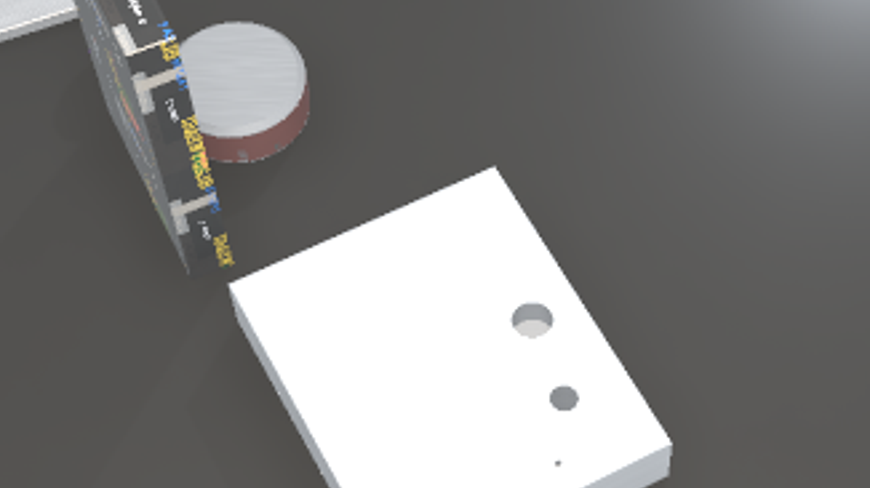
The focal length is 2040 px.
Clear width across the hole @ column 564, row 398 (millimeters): 16
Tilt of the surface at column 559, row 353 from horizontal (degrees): 0
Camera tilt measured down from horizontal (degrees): 57
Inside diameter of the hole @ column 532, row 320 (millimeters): 23
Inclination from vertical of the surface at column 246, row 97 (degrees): 90
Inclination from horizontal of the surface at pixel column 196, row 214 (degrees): 90
